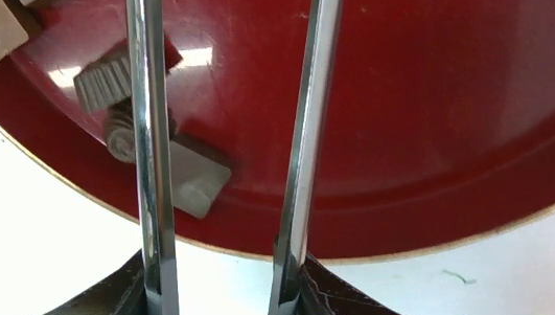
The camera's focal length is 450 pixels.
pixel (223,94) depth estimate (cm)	17.9
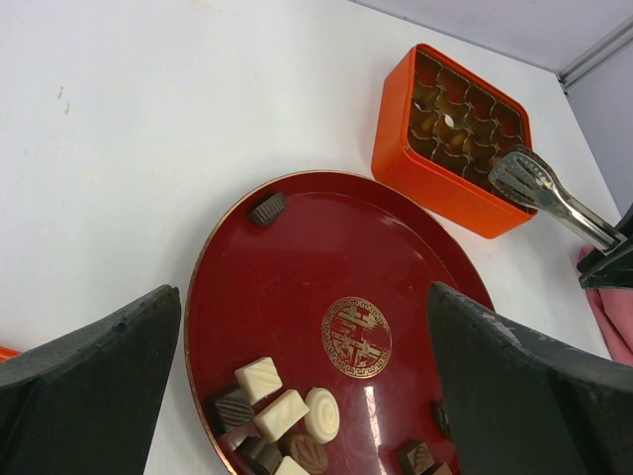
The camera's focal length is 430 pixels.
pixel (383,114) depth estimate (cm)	49.4
